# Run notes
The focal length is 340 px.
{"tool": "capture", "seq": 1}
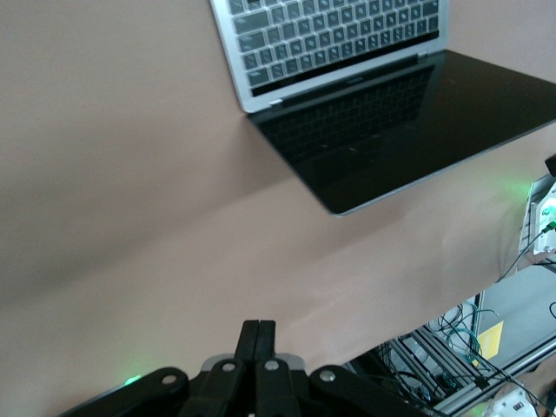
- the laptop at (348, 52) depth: 42 cm
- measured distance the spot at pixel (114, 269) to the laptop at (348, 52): 40 cm
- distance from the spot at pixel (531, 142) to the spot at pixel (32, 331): 88 cm
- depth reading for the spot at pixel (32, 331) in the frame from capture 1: 43 cm
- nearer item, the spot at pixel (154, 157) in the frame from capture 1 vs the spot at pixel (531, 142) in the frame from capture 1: the spot at pixel (154, 157) in the frame from capture 1
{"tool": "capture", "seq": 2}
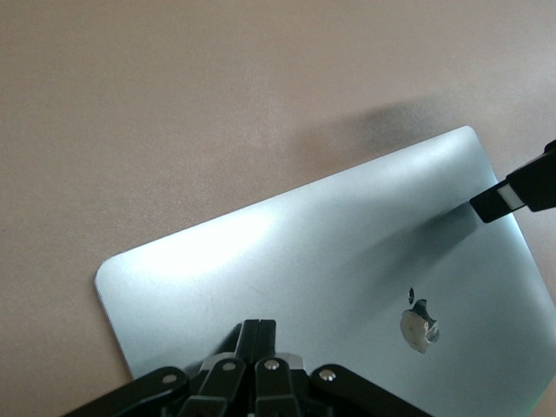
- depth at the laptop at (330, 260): 20 cm
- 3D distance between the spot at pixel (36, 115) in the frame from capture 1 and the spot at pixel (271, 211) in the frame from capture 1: 29 cm
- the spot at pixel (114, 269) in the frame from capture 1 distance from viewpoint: 43 cm
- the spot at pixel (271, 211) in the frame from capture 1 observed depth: 48 cm
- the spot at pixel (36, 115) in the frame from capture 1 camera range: 33 cm
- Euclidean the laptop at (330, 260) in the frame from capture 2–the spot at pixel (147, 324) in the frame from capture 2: 10 cm
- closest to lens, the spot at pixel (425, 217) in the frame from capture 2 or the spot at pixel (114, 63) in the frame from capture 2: the spot at pixel (114, 63) in the frame from capture 2
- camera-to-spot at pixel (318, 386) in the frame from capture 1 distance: 10 cm
